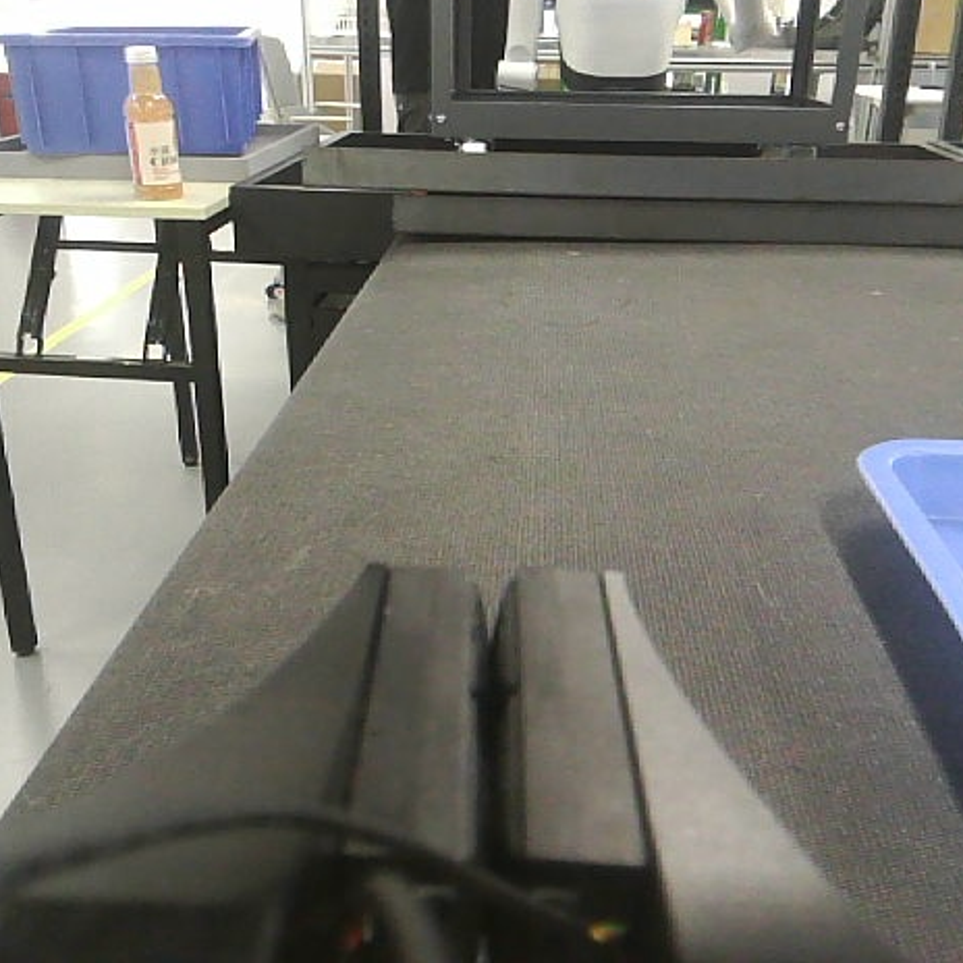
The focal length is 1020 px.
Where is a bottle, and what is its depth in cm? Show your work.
Location: (152, 123)
Edges: (144, 47), (158, 198)
Apparent size = sqrt((158 - 144)^2 + (198 - 47)^2) = 152 px
Actual size ≈ 17.9 cm
Depth = focal length * actual size / apparent size = 1020 * 17.9 / 152 = 120.1 cm
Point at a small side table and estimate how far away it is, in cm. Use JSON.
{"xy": [69, 200], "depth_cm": 126.0}
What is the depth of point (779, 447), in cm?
53.6
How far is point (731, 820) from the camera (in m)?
0.08
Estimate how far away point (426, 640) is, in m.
0.10
